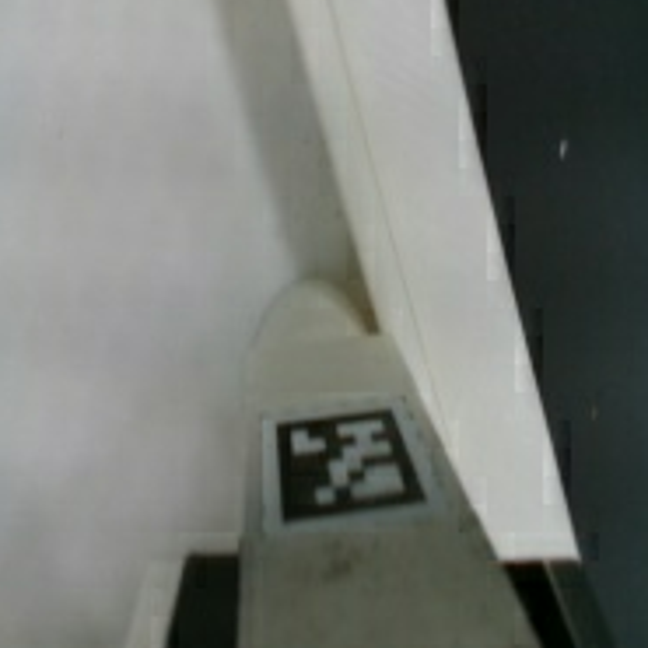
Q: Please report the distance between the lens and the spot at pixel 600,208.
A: Around 5.9 inches.
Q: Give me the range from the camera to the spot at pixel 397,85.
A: 4.4 inches.
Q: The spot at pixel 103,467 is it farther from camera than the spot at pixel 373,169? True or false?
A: true
